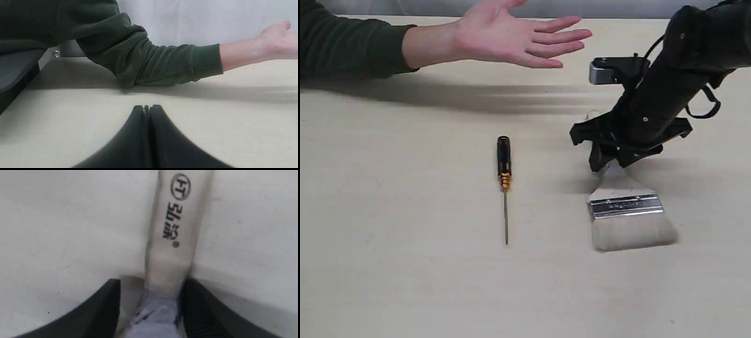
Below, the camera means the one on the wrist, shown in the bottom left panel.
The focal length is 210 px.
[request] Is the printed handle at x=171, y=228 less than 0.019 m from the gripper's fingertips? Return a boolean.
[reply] False
